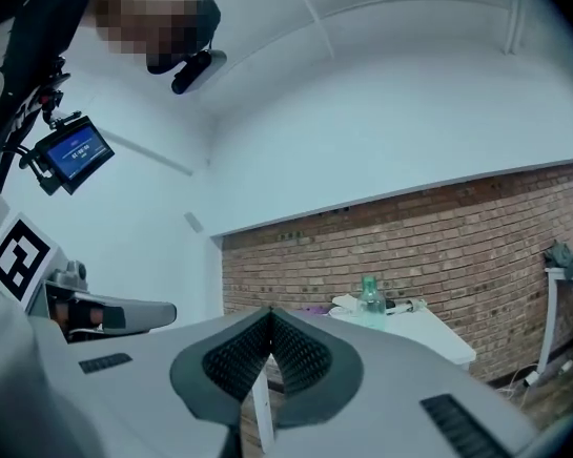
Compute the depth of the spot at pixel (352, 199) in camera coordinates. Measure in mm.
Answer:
935
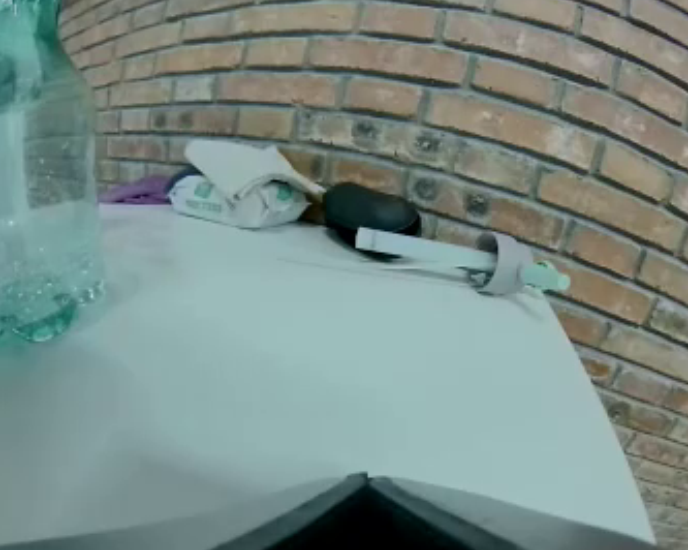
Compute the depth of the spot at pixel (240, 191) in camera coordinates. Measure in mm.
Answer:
385
